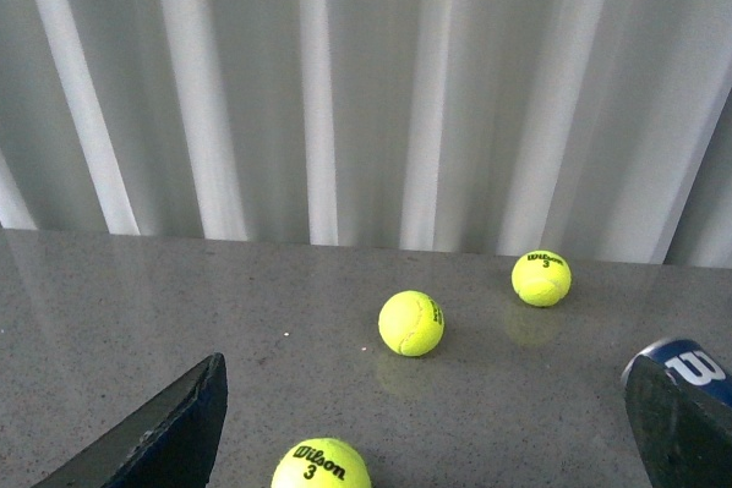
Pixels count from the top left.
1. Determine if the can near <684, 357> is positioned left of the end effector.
No.
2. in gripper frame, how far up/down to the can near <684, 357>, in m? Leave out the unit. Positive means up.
-0.144
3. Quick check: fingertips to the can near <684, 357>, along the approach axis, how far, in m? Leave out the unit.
0.176
